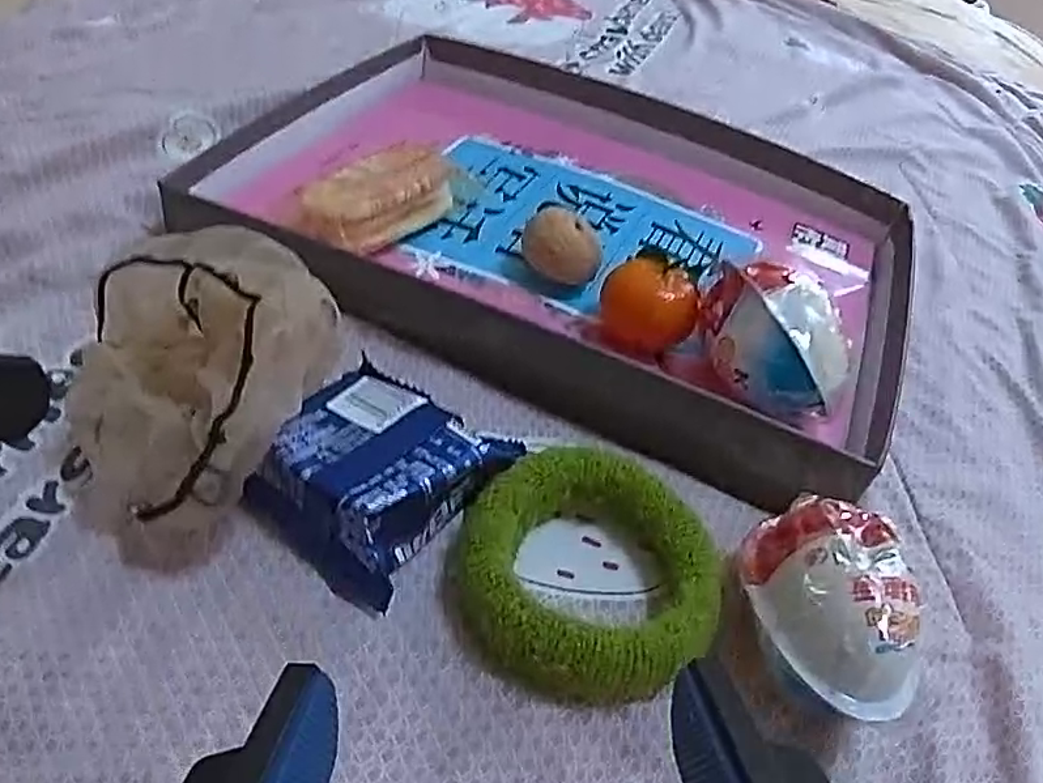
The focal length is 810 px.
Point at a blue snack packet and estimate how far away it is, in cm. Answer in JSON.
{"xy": [369, 471], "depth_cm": 21.0}
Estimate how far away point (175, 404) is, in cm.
20.7
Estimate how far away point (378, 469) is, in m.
0.21
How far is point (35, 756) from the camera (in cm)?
16.2
